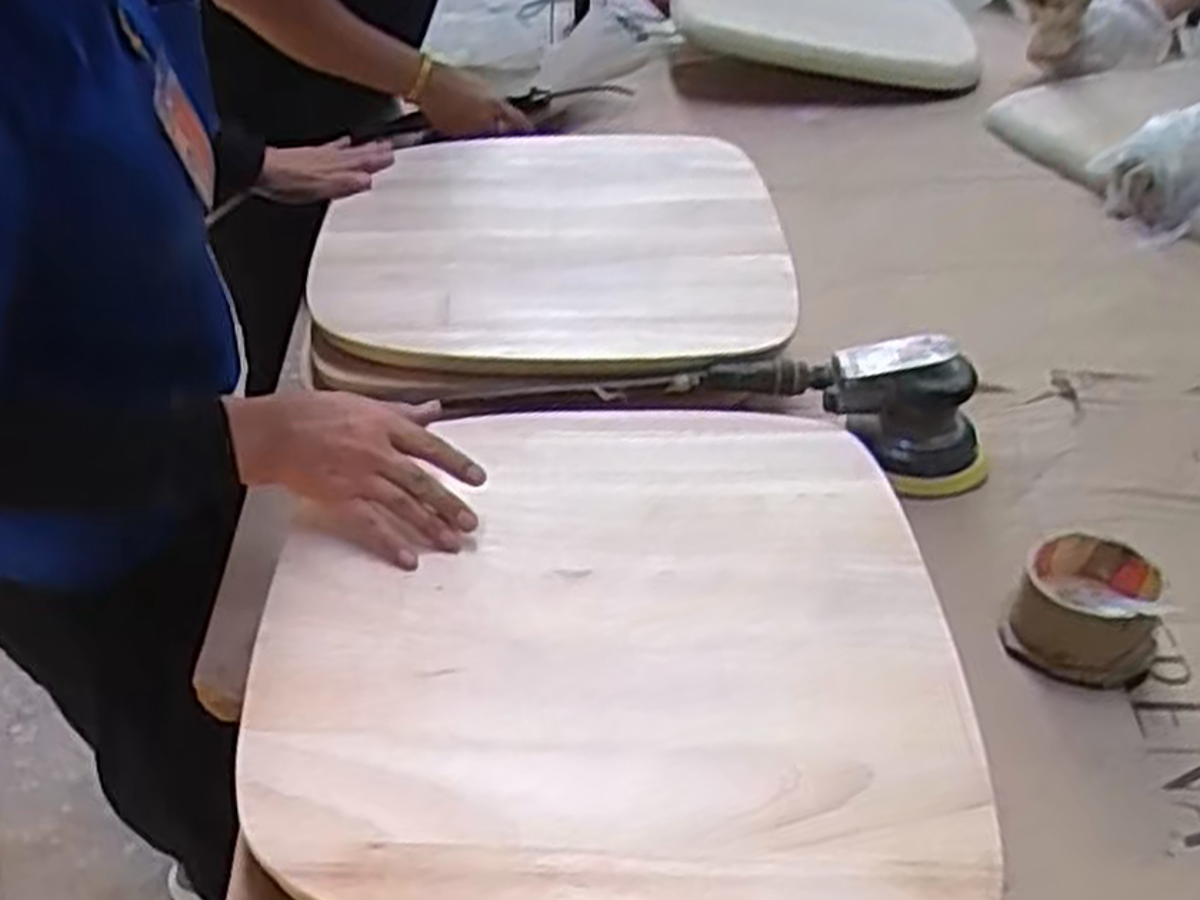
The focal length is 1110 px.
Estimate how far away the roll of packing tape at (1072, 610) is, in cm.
71.1
